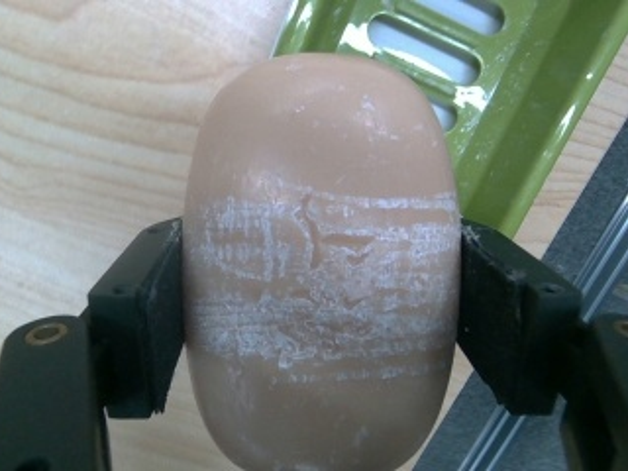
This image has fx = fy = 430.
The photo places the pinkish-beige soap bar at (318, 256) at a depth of seven centimetres.
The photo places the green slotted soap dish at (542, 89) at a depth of fifteen centimetres.
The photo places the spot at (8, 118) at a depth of fifteen centimetres.
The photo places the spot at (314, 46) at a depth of fourteen centimetres.
